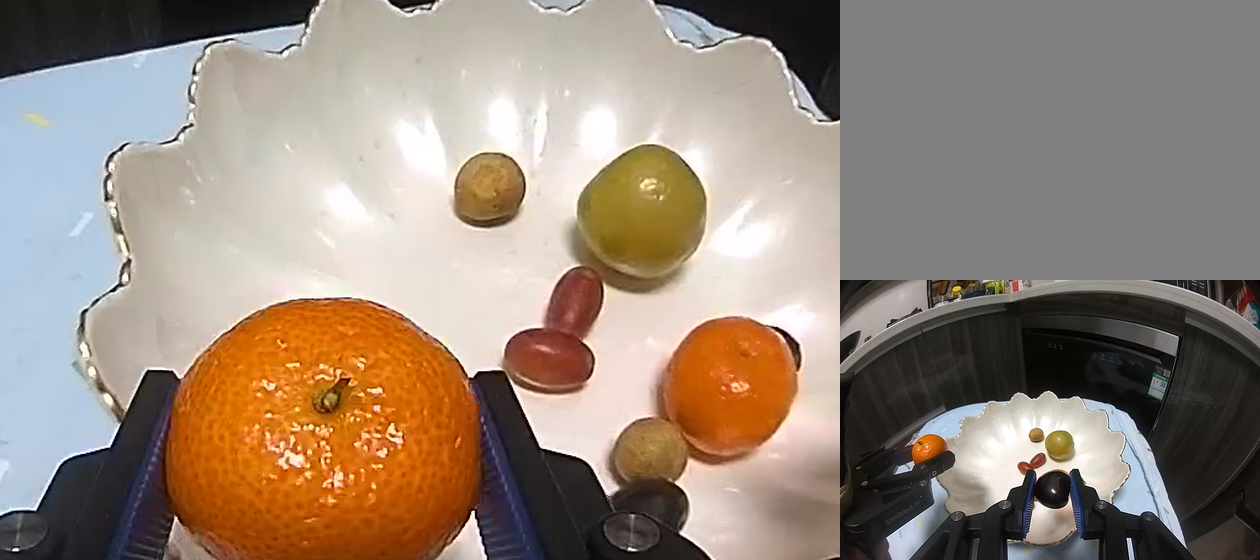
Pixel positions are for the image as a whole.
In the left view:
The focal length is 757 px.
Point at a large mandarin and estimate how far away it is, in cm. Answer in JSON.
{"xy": [322, 450], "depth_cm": 8.9}
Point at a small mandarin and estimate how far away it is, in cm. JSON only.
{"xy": [729, 389], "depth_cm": 19.8}
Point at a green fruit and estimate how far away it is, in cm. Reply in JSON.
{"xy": [639, 210], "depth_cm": 24.1}
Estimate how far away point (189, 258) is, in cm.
23.1
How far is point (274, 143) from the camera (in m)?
0.272
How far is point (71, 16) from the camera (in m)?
0.687
